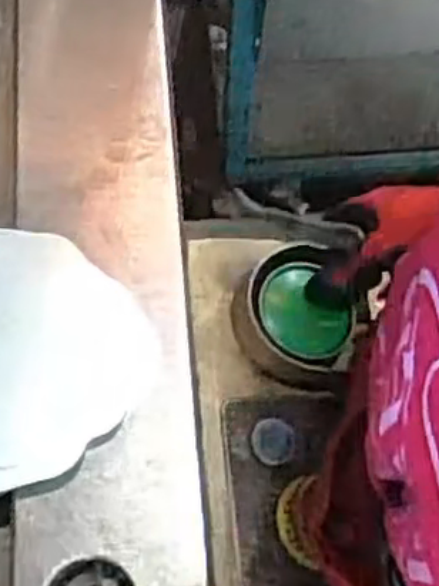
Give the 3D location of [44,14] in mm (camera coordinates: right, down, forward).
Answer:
(-137, -219, 672)

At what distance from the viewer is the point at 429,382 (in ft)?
1.01

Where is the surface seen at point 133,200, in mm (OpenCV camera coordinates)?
(-59, -63, 599)

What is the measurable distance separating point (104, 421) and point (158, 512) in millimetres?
59

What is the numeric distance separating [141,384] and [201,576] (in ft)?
0.36

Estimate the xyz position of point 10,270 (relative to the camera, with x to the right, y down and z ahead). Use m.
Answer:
(-0.131, -0.014, 0.550)

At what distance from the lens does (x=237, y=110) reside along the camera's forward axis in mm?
1462

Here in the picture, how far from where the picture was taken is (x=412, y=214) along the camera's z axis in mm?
598

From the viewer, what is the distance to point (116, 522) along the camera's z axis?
0.53m

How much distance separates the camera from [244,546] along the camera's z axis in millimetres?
600

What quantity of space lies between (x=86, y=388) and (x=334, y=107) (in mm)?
1054

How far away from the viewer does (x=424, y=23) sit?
1.15m

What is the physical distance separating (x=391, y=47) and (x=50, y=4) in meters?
0.66

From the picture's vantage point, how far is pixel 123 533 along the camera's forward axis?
20.81 inches

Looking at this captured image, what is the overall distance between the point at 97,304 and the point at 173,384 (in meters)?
0.07

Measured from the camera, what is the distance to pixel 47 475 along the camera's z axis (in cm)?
51.5

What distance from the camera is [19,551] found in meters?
0.53
